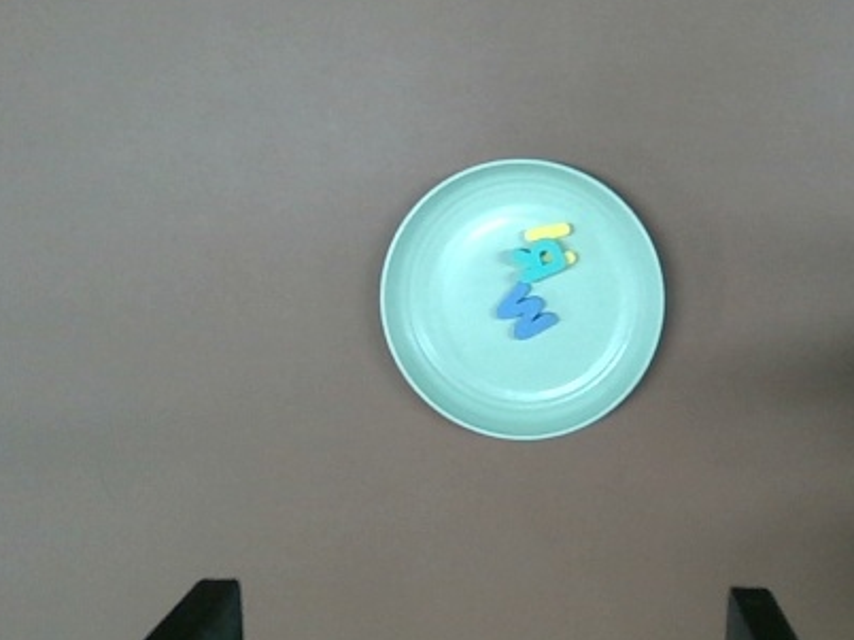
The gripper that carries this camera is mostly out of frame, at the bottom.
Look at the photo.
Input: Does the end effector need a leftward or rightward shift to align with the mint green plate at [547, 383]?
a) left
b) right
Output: b)
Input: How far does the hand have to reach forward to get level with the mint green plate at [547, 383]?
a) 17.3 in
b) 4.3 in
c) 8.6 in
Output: a)
